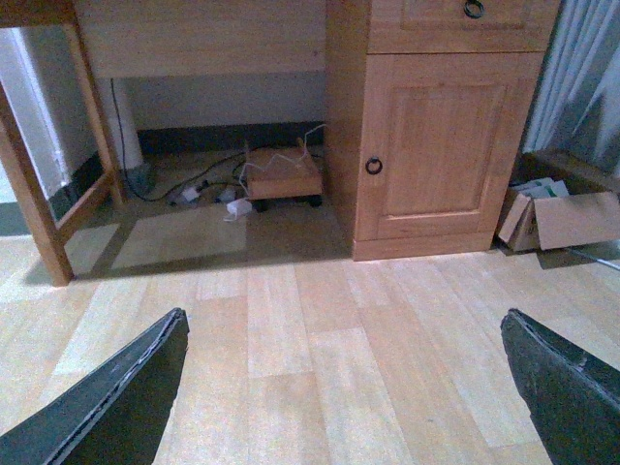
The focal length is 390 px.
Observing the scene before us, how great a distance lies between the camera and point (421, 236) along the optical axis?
1.065 metres

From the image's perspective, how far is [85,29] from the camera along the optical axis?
1089 mm

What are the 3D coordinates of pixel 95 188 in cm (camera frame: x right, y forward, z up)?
(-68.5, 122.0, 15.5)

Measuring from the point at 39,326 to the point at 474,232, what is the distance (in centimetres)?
111.7

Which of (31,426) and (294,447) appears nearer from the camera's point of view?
(31,426)

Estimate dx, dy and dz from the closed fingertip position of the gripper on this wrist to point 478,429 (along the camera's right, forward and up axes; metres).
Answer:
(0.278, 0.551, -0.306)

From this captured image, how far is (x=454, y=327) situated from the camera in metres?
0.856

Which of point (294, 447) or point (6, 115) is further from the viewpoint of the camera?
point (6, 115)

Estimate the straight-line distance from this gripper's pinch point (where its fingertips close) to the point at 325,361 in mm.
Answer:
718

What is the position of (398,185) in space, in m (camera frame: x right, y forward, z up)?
(0.225, 0.985, 0.132)

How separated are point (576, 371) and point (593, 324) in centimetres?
99.5

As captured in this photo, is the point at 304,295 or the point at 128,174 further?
the point at 128,174

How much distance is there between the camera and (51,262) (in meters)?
0.943

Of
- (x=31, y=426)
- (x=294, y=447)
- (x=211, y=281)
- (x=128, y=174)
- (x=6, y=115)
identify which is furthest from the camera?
(x=128, y=174)

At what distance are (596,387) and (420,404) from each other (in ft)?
2.286

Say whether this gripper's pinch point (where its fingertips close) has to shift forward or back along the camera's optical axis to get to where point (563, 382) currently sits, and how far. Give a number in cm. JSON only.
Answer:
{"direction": "back", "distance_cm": 2.2}

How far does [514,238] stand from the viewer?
3.569 feet

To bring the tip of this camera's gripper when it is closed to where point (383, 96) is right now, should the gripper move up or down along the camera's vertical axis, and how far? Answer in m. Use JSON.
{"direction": "up", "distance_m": 0.340}

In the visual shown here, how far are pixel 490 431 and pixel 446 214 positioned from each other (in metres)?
0.557

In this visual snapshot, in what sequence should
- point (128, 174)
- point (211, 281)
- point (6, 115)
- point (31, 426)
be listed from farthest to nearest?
point (128, 174) > point (211, 281) > point (6, 115) > point (31, 426)

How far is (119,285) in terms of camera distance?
99.2 cm

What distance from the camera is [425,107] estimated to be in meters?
0.890

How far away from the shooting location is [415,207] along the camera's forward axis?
3.348ft

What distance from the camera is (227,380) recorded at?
29.18 inches

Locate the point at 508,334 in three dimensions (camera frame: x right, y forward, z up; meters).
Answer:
(0.050, 0.098, -0.025)

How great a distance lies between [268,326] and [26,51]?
37.10 inches

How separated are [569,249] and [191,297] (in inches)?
41.84
